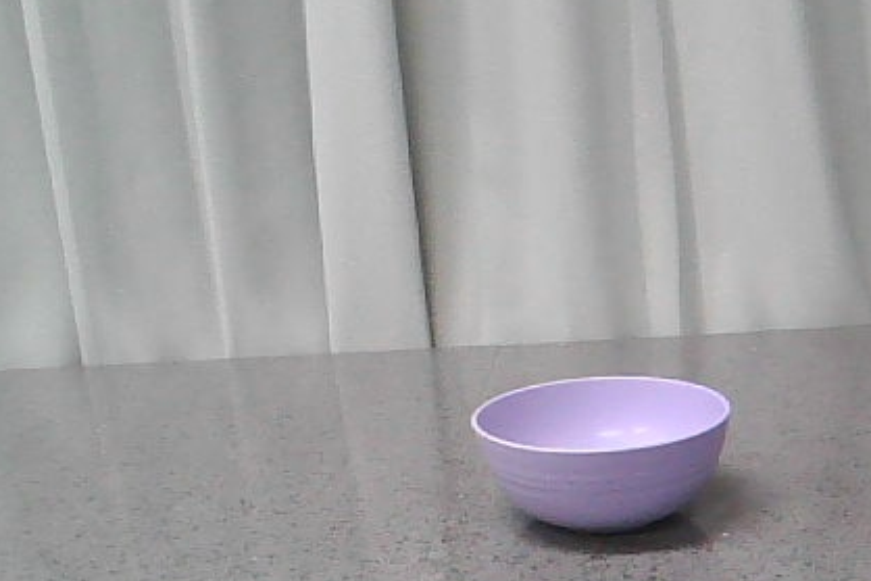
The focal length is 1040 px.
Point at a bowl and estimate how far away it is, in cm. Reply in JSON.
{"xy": [601, 455], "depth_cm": 47.1}
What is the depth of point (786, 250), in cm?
96.5
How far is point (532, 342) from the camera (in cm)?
98.3
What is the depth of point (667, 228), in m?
0.96
